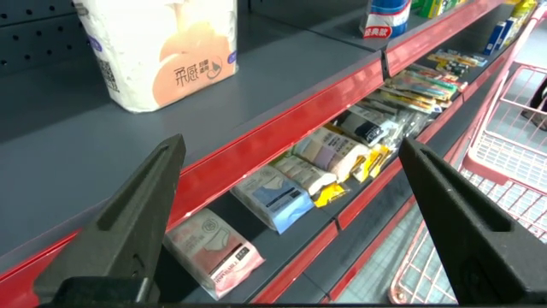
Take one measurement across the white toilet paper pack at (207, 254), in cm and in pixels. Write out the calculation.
Real span: about 13.1 cm
Opposite edges: (189, 272), (234, 229)
Span in the image = sqrt((234 - 189)^2 + (272 - 229)^2) = 62 px
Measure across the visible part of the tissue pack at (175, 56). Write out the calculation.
Real span: about 15.0 cm
Opposite edges: (96, 56), (235, 56)
Span in the image = 235 - 96 = 139 px
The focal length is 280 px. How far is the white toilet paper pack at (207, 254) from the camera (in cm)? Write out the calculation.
Distance = focal length * real span / span in the image = 280 * 13.1 / 62 = 59.2 cm
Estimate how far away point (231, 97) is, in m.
0.332
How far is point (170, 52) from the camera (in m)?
0.286
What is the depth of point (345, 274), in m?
1.018
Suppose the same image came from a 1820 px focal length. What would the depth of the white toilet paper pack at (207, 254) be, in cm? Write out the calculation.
Distance = focal length * real span / span in the image = 1820 * 13.1 / 62 = 384.5 cm
